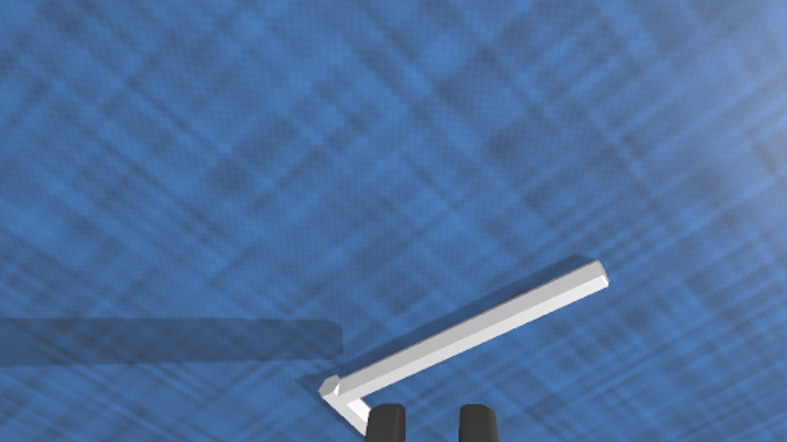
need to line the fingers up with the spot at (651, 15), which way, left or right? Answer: Right.
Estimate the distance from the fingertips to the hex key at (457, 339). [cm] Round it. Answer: 2 cm.
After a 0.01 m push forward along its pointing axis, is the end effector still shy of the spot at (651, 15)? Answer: Yes.
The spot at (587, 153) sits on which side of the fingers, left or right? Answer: Right.
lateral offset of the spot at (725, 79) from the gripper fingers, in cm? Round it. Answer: 5 cm to the right.
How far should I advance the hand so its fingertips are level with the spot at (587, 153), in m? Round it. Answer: 0.02 m.
